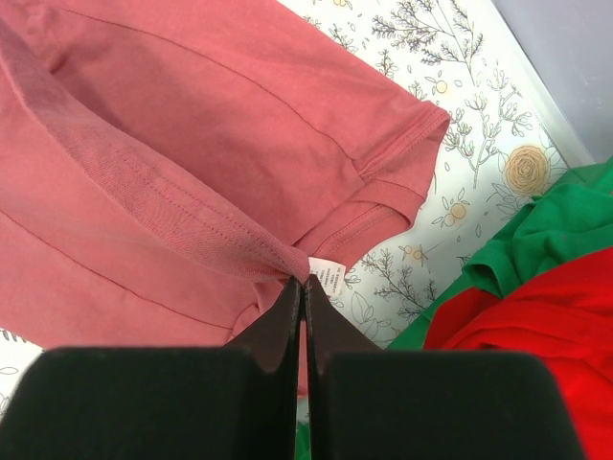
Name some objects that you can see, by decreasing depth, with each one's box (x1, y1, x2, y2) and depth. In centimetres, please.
- green cloth: [388, 158, 613, 350], 21.5 cm
- red cloth: [426, 248, 613, 460], 16.8 cm

